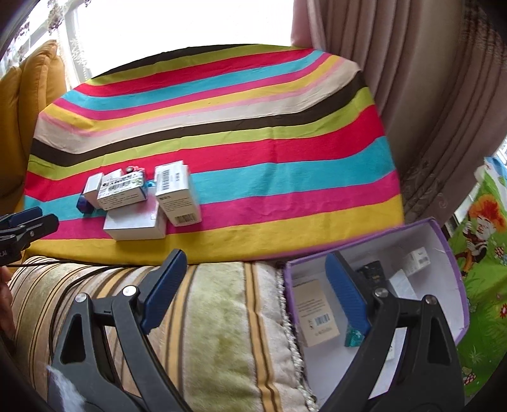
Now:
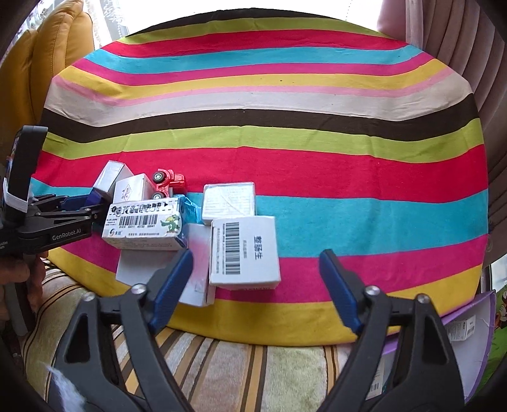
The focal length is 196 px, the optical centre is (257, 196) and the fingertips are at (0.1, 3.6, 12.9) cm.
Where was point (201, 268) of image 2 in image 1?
[154, 207]
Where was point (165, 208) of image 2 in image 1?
[134, 176]
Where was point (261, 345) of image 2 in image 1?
[195, 263]
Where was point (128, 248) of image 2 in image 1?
[113, 207]
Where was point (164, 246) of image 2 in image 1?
[134, 197]
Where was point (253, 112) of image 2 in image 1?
[189, 128]
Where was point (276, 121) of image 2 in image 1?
[204, 130]
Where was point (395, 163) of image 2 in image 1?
[293, 140]
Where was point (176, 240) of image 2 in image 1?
[141, 190]
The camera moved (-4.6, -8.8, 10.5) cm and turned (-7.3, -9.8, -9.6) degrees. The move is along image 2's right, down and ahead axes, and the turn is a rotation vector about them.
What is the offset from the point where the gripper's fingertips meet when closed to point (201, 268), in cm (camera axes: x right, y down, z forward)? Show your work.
Match in image 1: (154, 207)
Lens distortion: too large to triangulate
Depth ≈ 13.3 cm
Right of the camera ≈ -4.1 cm
Down from the camera ≈ 5.3 cm
Offset = (right, down, depth) − fingertips = (-4.1, 5.3, 13.3) − (0.1, 3.6, 12.9) = (-4.2, 1.7, 0.4) cm
Between the fingers? maybe
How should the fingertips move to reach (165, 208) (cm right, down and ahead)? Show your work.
Match in image 1: (134, 176)
Lens distortion: too large to triangulate
Depth ≈ 13.1 cm
Right of the camera ≈ -6.6 cm
Down from the camera ≈ 0.9 cm
Offset = (right, down, depth) − fingertips = (-6.6, 0.9, 13.1) − (0.1, 3.6, 12.9) = (-6.7, -2.7, 0.2) cm
Between the fingers? no
